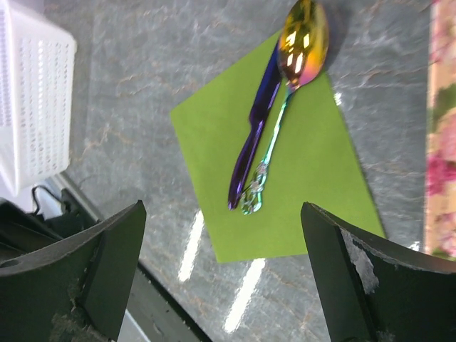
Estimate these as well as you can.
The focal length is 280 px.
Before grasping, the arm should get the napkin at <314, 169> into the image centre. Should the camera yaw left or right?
right

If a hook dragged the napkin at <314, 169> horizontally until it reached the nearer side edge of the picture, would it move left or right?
right

